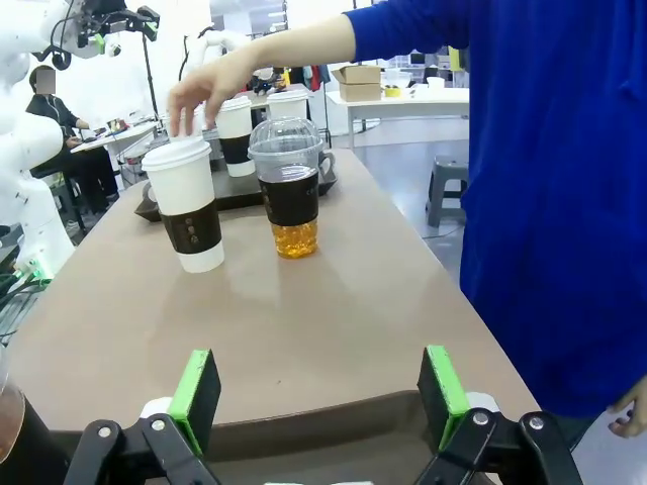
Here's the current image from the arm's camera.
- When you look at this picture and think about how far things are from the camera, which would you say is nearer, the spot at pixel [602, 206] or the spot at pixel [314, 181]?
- Closer: the spot at pixel [602, 206]
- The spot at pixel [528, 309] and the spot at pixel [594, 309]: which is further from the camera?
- The spot at pixel [528, 309] is deeper.
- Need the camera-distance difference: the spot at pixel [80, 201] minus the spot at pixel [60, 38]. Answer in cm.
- The spot at pixel [80, 201] is 228.6 centimeters farther back.
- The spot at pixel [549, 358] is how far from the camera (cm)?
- 36.9 centimeters from the camera.
